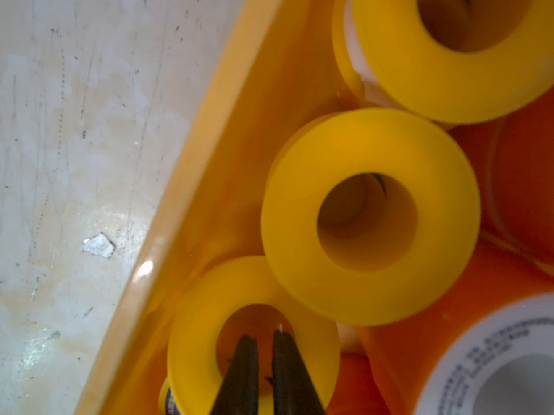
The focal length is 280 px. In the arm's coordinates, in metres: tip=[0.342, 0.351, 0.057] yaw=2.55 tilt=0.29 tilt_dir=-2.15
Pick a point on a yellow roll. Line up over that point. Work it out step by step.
Yellow roll: pixel (194, 353)
Where the gripper would land: (267, 286)
Gap right in the picture ≈ -0.023 m
Gap up in the picture ≈ 0.002 m
Picture right, in the arm's axes = (cos(yaw), sin(yaw)) = (cos(2.55), sin(2.55)) = (-0.830, 0.558)
Picture up, in the arm's axes = (-sin(yaw), cos(yaw)) = (-0.558, -0.830)
Move = gap right × picture right + gap up × picture up = -0.023 × (-0.830, 0.558) + 0.002 × (-0.558, -0.830) = (0.018, -0.014) m
New position = tip + move = (0.342, 0.351) + (0.018, -0.014) = (0.360, 0.337) m
Distance to move = √(0.018² + (-0.014)²) = 0.023 m
Lined up to begin with (within 0.02 m)? 0.023 ≥ 0.02, so no
